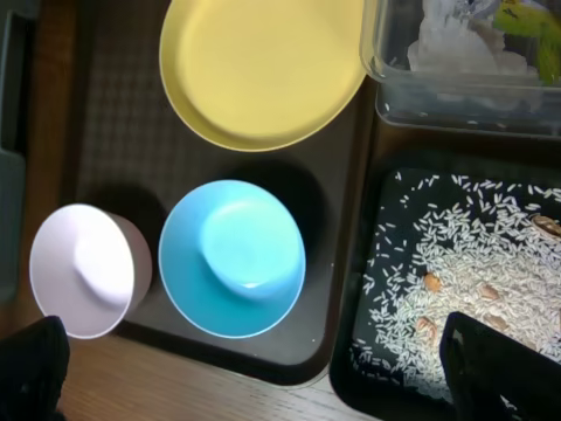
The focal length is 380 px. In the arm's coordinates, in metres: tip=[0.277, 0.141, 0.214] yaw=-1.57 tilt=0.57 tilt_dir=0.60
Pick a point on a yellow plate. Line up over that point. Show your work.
Yellow plate: at (262, 68)
Where the gripper would land: (342, 262)
Gap right in the image ≈ -0.066 m
Gap up in the image ≈ 0.163 m
Image right, in the arm's axes = (cos(yaw), sin(yaw)) = (cos(-1.57), sin(-1.57)) = (0.001, -1.000)
Image up, in the arm's axes = (-sin(yaw), cos(yaw)) = (1.000, 0.001)
Move = gap right × image right + gap up × image up = -0.066 × (0.001, -1.000) + 0.163 × (1.000, 0.001) = (0.163, 0.066) m
New position = tip + move = (0.277, 0.141) + (0.163, 0.066) = (0.440, 0.207) m
Distance to move = √(0.163² + 0.066²) = 0.176 m
Already lined up (within 0.02 m)? 0.176 ≥ 0.02, so no
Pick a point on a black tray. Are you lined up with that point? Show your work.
Black tray: at (142, 161)
Where the gripper would land: (342, 262)
Gap right in the image ≈ -0.189 m
Gap up in the image ≈ 0.090 m
Image right, in the arm's axes = (cos(yaw), sin(yaw)) = (cos(-1.57), sin(-1.57)) = (0.001, -1.000)
Image up, in the arm's axes = (-sin(yaw), cos(yaw)) = (1.000, 0.001)
Move = gap right × image right + gap up × image up = -0.189 × (0.001, -1.000) + 0.090 × (1.000, 0.001) = (0.090, 0.189) m
New position = tip + move = (0.277, 0.141) + (0.090, 0.189) = (0.367, 0.330) m
Distance to move = √(0.090² + 0.189²) = 0.209 m
Lined up (within 0.02 m)? 0.209 ≥ 0.02, so no
